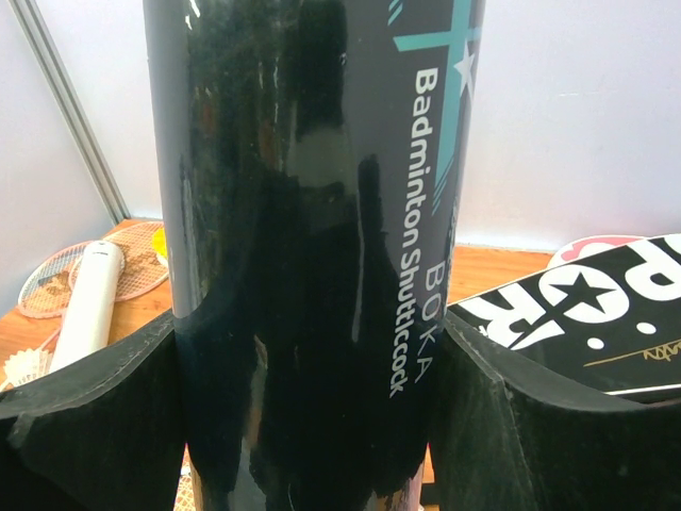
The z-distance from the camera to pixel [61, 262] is 894 millimeters.
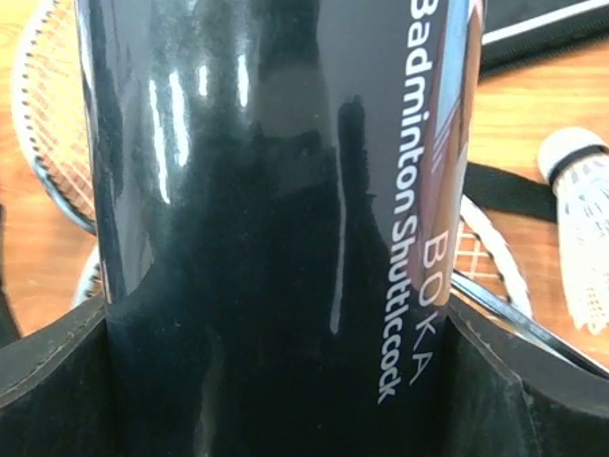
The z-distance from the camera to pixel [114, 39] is 76 millimeters.
